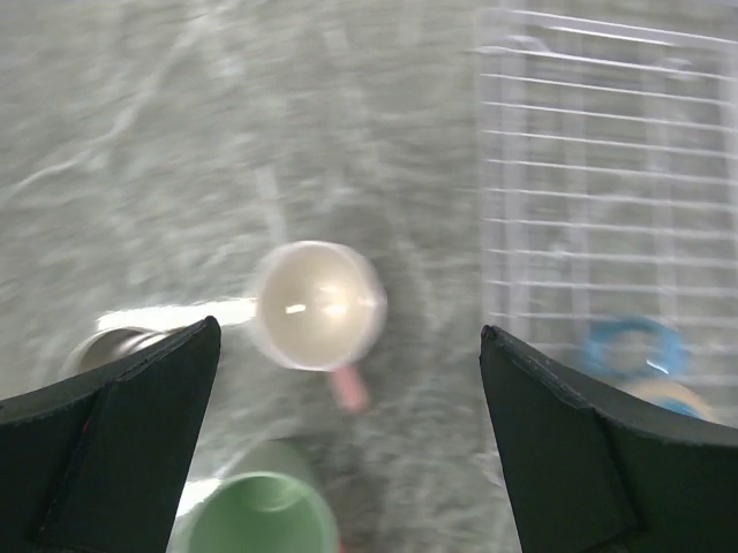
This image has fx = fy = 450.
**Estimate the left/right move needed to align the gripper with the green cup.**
Taken left-right from the claw, the green cup is located 77 millimeters to the left.

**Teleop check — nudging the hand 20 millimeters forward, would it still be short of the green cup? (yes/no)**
no

